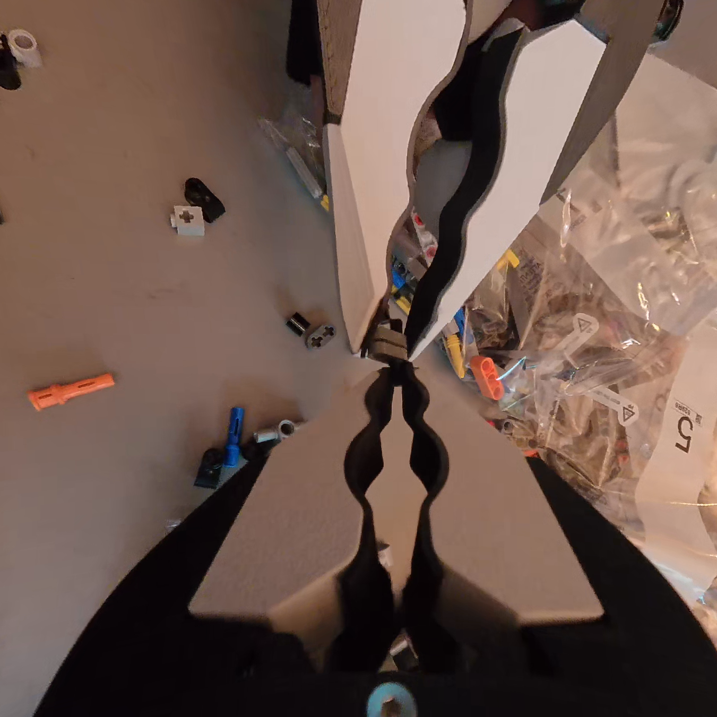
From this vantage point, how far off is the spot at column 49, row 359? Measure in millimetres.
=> 162 mm
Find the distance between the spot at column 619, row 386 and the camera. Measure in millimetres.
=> 217 mm
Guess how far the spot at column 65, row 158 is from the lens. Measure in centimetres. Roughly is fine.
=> 18 cm
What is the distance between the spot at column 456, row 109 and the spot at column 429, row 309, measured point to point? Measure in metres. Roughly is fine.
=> 0.06 m
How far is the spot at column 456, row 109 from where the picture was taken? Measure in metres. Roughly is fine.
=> 0.15 m
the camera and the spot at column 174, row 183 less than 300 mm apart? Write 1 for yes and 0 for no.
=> 1
